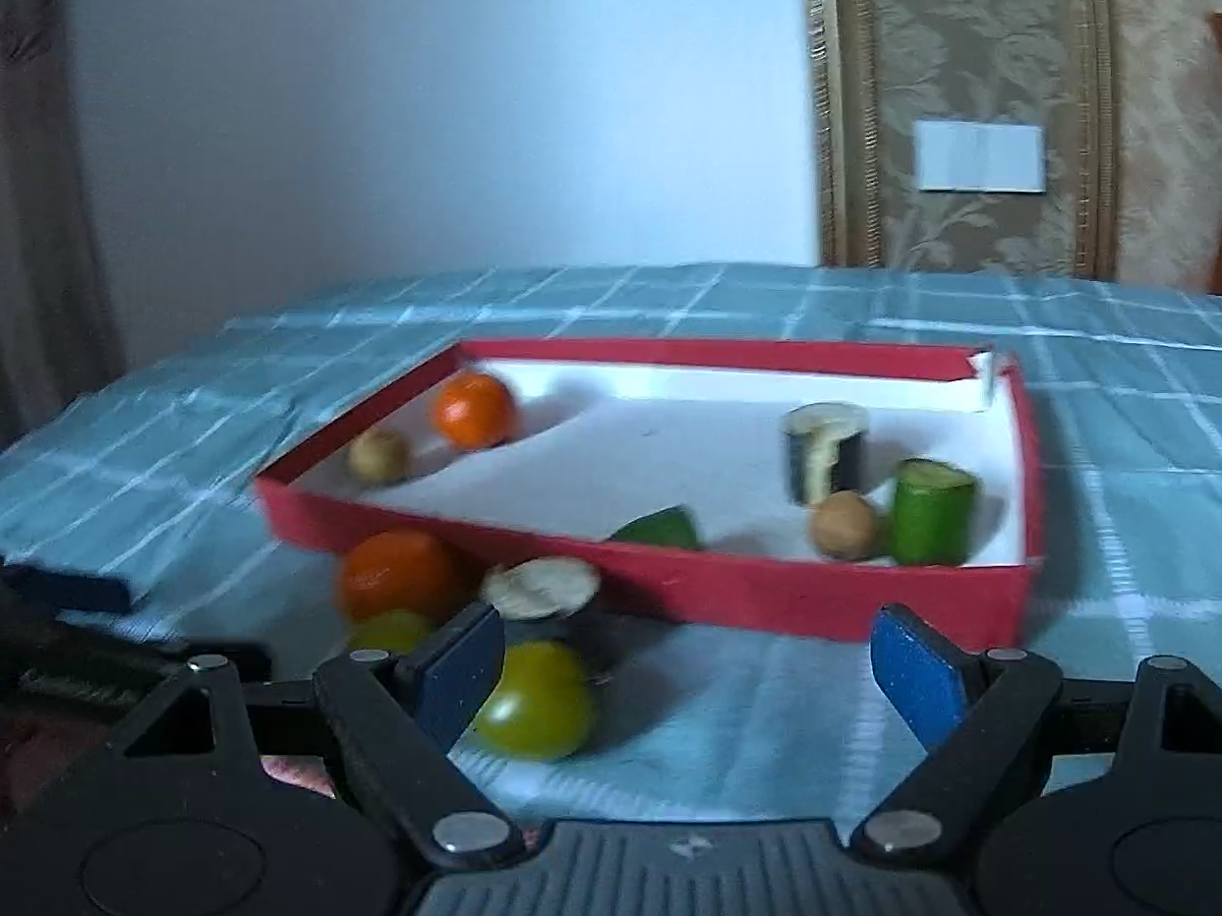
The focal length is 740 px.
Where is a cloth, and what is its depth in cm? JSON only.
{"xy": [1200, 528], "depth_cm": 25.9}
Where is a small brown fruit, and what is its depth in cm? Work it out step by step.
Pixel: (845, 528)
Opposite edges: (809, 523), (880, 527)
Size in pixels = sqrt((880 - 809)^2 + (527 - 523)^2) = 71 px
Actual size ≈ 2.6 cm
Distance from the camera = focal length * actual size / size in pixels = 740 * 2.6 / 71 = 27.1 cm
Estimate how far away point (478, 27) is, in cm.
88.3
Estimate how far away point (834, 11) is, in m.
0.766
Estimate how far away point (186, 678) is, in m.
0.076
